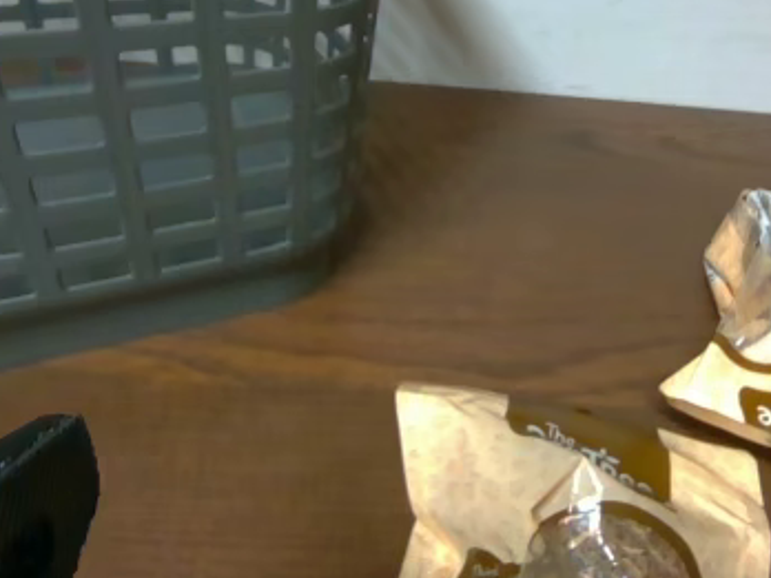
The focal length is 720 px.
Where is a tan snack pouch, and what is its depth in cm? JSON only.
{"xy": [590, 514], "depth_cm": 24.1}
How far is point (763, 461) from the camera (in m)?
0.314
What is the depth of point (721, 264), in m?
0.405
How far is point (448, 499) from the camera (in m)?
0.253
